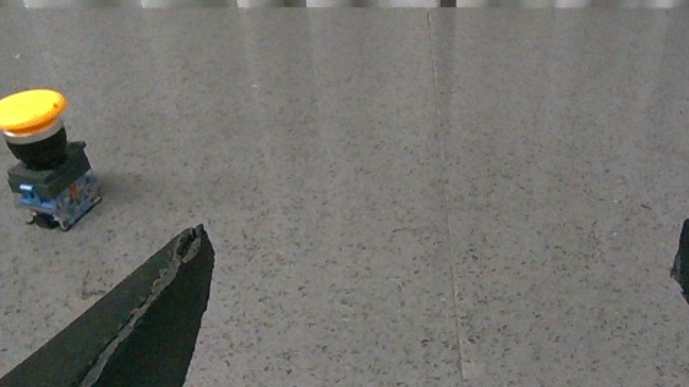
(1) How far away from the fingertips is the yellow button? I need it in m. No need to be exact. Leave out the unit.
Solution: 0.29
